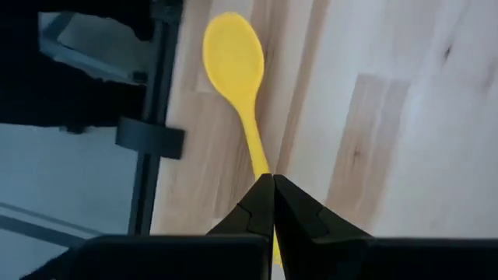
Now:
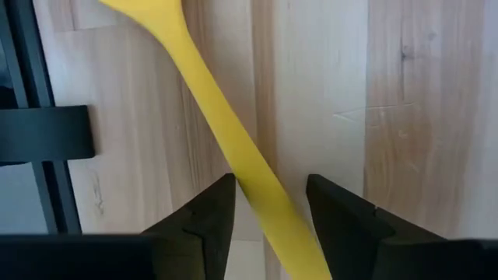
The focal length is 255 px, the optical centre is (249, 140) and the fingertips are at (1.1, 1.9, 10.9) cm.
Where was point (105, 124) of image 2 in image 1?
[191, 144]
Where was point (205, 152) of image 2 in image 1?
[244, 176]
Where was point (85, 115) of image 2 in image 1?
[182, 136]
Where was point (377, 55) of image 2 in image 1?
[343, 149]
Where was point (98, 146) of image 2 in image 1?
[183, 154]
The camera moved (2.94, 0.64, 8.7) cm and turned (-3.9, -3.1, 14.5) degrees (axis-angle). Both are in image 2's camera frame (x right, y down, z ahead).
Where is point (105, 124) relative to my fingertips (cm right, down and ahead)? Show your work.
Same point in image 1: (191, 144)
Lens distortion: small
Corrected for the turn = (191, 144) rotated by (3.9, 3.1, -14.5) degrees = (206, 139)
Parallax in x = 206 - 105 = 101 px
Pixels from centre = 206 - 249 = -43 px
Depth = (focal length * move right - pixels from centre * move ahead) / parallax = (255 * 2.94 - (-43) * 8.7) / 101 = (749.7 - (-374.1)) / 101 = 1123.8 / 101 = 11.1 cm
Right of the camera = (x - centre x) * depth / focal length = (105 - 249) * 11.1 / 255 = -6.3 cm
Down from the camera = (y - centre y) * depth / focal length = (124 - 140) * 11.1 / 255 = -0.7 cm
Offset = (right, down, depth) - fingertips = (-6.3, -0.7, 11.1) - (1.1, 1.9, 10.9) = (-7.4, -2.6, 0.2) cm
Between the fingers? no
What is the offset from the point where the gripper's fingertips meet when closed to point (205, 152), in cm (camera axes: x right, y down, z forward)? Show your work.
Same point in image 1: (244, 176)
Lens distortion: small
Corrected for the turn = (244, 176) rotated by (3.9, 3.1, -14.5) degrees = (265, 157)
Parallax in x = 265 - 205 = 60 px
Pixels from centre = 265 - 249 = 16 px
Depth = (focal length * move right - pixels from centre * move ahead) / parallax = (255 * 2.94 - 16 * 8.7) / 60 = (749.7 - 139.2) / 60 = 610.5 / 60 = 10.2 cm
Right of the camera = (x - centre x) * depth / focal length = (205 - 249) * 10.2 / 255 = -1.8 cm
Down from the camera = (y - centre y) * depth / focal length = (152 - 140) * 10.2 / 255 = 0.5 cm
Offset = (right, down, depth) - fingertips = (-1.8, 0.5, 10.2) - (1.1, 1.9, 10.9) = (-2.9, -1.4, -0.7) cm
Between the fingers? maybe
